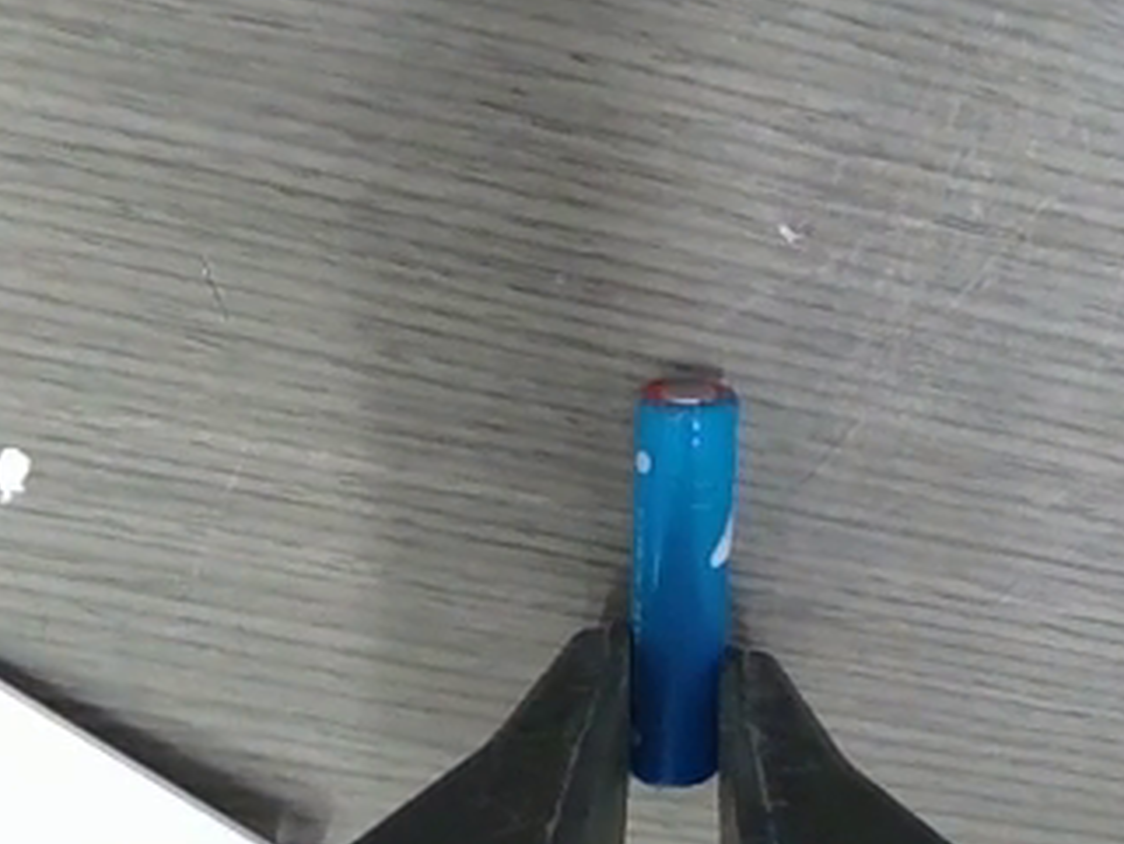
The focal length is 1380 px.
(1) What's the distance to the blue battery from the camera position? Roughly is fine.
Solution: 132 mm.
(2) The blue battery length? Roughly is fine.
Solution: 42 mm.
